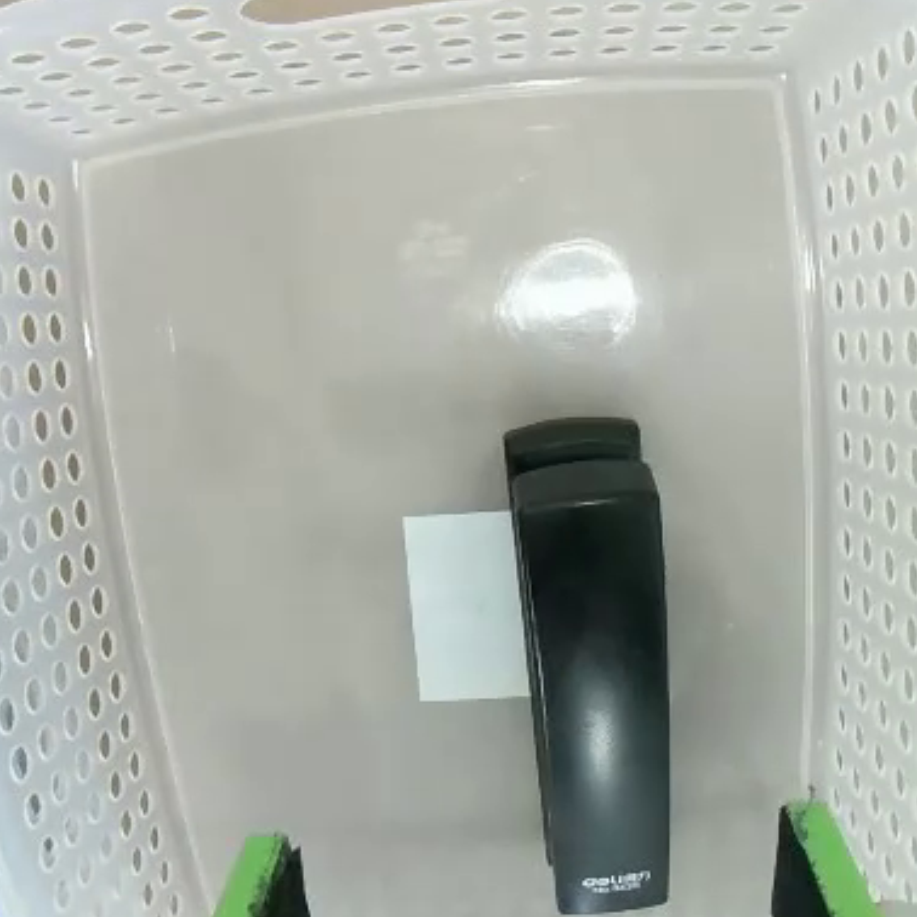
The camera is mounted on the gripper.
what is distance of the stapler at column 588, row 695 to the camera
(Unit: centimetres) Around 18.4 centimetres.
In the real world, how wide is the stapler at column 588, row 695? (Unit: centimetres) Close to 2.9 centimetres.
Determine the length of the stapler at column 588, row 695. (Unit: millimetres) About 119 millimetres, I think.
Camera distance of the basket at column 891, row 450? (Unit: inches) 7.2 inches or so.
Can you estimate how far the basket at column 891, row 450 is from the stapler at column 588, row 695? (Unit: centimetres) Roughly 8.8 centimetres.
